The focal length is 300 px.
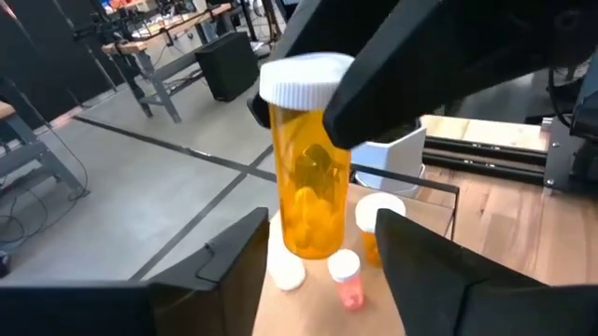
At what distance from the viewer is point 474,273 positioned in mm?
62

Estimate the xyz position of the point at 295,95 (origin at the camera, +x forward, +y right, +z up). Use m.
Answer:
(0.085, -0.001, 0.021)

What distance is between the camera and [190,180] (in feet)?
7.437

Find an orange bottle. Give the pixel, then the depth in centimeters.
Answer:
(308,177), 10.1 centimeters

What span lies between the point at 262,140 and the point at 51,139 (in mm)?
2829

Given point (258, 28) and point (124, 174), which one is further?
point (258, 28)

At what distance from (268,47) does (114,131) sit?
2076 millimetres

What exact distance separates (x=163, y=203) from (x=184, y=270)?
227.7 centimetres

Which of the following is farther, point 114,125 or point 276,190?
point 114,125

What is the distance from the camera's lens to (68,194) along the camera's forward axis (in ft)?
8.181

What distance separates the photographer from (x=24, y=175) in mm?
2382

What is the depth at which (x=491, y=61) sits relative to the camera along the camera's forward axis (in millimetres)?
71

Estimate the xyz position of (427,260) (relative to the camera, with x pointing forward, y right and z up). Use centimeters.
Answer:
(7.1, 3.0, -2.1)

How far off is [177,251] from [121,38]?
230.5 cm

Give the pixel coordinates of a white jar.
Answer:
(373, 203)

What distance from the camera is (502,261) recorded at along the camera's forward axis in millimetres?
427

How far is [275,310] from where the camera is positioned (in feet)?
0.976

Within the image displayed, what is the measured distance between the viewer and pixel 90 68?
4.108 m

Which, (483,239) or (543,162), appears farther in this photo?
(543,162)

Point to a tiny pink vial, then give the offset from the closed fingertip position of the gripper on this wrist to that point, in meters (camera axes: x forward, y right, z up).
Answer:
[346, 271], offset (0.138, 0.027, -0.064)
